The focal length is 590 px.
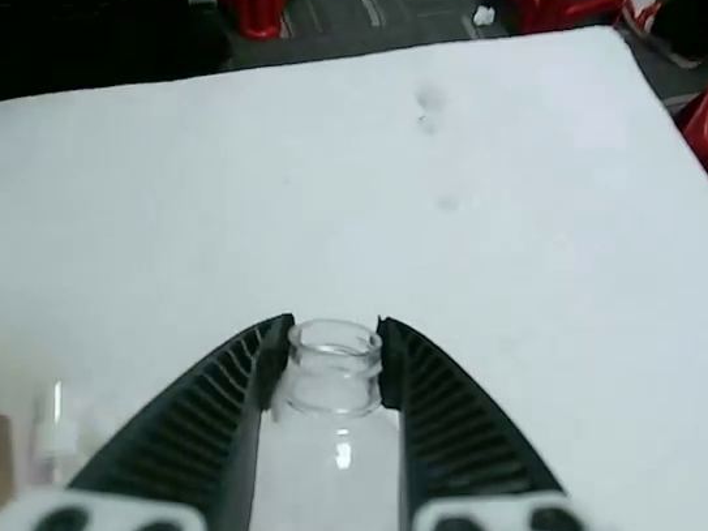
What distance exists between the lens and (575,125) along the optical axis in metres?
0.472

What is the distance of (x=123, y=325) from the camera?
1.182 ft

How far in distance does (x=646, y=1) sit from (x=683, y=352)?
1.599 metres

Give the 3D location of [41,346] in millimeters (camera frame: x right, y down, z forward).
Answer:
(-185, 48, 350)

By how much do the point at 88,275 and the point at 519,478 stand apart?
34.2 cm

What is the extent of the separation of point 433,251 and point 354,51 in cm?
122.2

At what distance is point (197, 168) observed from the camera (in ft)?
1.354

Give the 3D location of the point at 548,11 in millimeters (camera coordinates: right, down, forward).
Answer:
(488, -639, 1467)

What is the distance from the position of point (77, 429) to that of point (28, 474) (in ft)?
0.106

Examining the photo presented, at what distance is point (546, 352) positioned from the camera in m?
0.387

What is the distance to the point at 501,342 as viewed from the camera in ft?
1.268

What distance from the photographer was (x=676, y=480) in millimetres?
363

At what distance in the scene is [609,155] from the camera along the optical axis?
1.522 ft

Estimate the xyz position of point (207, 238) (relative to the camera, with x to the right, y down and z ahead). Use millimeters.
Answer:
(-97, -18, 391)

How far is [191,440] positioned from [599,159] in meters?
0.441

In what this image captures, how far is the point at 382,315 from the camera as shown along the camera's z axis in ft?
1.259

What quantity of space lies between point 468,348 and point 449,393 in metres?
0.279

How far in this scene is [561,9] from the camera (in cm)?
146.9
